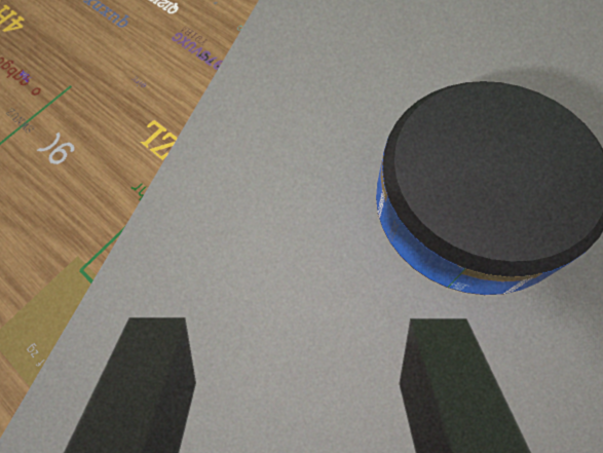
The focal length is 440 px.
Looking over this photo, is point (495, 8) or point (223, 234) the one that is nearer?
point (223, 234)

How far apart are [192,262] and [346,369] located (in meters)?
0.08

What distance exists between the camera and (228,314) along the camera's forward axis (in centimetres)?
18.6

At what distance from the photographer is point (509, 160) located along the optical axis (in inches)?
6.57

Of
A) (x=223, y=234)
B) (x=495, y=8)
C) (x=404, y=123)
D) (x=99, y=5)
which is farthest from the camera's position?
(x=99, y=5)

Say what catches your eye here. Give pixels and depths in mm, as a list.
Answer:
- can (492, 187): 163 mm

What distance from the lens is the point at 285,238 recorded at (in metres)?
0.20

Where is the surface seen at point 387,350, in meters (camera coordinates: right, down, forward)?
(0.034, 0.049, 0.176)

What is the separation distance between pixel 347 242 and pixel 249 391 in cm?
7.4

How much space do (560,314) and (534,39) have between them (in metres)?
0.15

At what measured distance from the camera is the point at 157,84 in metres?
0.24

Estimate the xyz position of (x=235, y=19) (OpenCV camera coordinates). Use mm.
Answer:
(-38, -119, 252)

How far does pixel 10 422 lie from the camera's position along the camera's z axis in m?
0.17

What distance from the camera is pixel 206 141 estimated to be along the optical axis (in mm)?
220

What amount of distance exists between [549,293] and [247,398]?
12.9 centimetres

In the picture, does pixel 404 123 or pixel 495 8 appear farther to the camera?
pixel 495 8

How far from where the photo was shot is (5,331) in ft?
0.62

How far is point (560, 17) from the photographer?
0.24m
